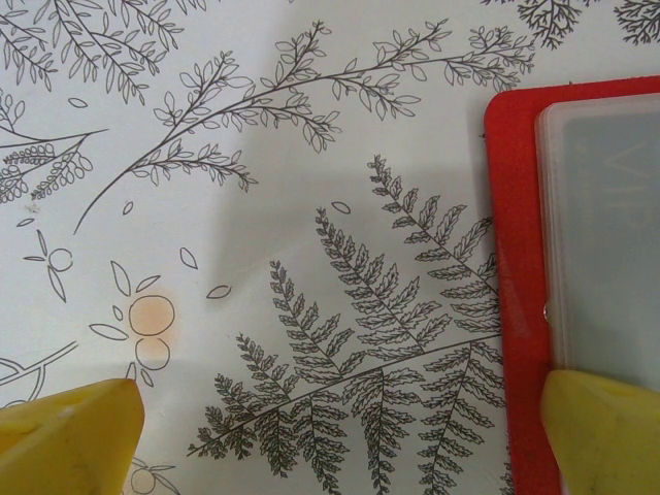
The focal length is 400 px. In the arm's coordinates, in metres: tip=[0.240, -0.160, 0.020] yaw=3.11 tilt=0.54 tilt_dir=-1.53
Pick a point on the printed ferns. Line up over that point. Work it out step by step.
Printed ferns: pixel (382, 299)
Spot straight below the gripper: (342, 386)
Error right in the picture ≈ 0.010 m
Error up in the picture ≈ 0.021 m
Picture right, in the arm's axes = (cos(yaw), sin(yaw)) = (cos(3.11), sin(3.11)) = (-1.000, 0.032)
Picture up, in the arm's axes = (-sin(yaw), cos(yaw)) = (-0.032, -1.000)
Move = error right × picture right + error up × picture up = 0.010 × (-1.000, 0.032) + 0.021 × (-0.032, -1.000) = (-0.011, -0.021) m
Goal = tip + move = (0.240, -0.160) + (-0.011, -0.021) = (0.229, -0.181) m
Length of the move = √((-0.011)² + (-0.021)²) = 0.024 m
Lined up to begin with (within 0.02 m)? 0.024 ≥ 0.02, so no
